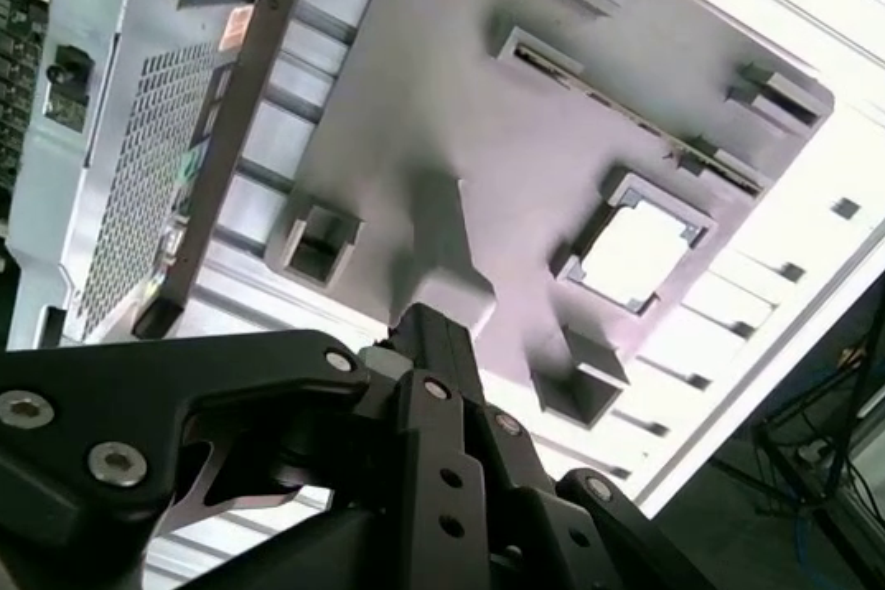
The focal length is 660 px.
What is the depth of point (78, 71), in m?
0.162
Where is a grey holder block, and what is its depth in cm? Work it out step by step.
Position in the image: (580, 398)
Endpoints: (557, 415), (604, 345)
Apparent span = sqrt((604 - 557)^2 + (415 - 345)^2) = 84 px
True span ≈ 4.9 cm
Distance = focal length * true span / apparent span = 660 * 4.9 / 84 = 38.5 cm
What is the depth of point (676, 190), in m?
0.331
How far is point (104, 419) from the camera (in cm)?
8.0
